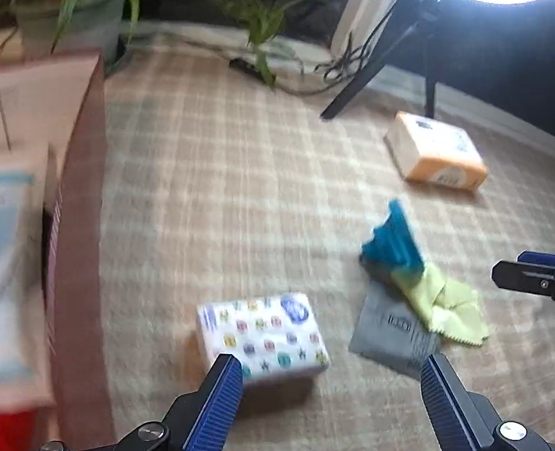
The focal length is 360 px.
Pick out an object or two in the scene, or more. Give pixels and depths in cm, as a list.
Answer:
- patterned tissue pack [262, 336]: 21.1 cm
- funnel [394, 242]: 27.9 cm
- dark red box [81, 252]: 18.8 cm

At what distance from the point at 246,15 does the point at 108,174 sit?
25.4cm

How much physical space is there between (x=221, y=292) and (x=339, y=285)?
0.312ft

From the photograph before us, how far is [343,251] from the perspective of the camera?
1.009ft

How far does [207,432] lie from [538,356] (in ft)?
1.143

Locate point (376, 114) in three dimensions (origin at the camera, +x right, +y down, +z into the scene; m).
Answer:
(0.134, -0.158, 0.479)

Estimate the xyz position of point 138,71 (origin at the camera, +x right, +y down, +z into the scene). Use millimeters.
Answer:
(-188, -204, 424)

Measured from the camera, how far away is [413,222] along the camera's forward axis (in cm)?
35.6

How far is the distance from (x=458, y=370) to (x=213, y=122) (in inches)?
13.60

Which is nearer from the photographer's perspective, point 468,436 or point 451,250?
point 468,436

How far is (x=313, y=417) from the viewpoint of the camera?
213mm

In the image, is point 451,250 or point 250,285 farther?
point 451,250

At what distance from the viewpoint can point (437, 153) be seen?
1.202ft

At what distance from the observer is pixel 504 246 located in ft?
1.205

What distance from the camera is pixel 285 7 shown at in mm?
412

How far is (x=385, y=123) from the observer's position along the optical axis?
1.538 feet

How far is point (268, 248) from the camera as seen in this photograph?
293 mm

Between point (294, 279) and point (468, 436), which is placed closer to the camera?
point (468, 436)
